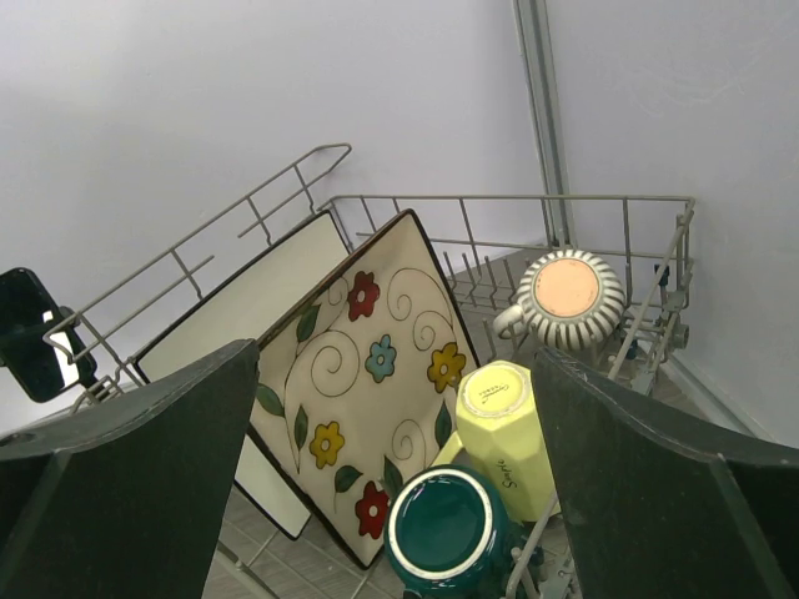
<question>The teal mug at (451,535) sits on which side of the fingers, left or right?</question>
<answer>Right.</answer>
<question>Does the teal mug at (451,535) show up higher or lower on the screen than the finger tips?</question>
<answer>Lower.</answer>
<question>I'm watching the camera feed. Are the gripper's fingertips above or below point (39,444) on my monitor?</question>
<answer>Above.</answer>
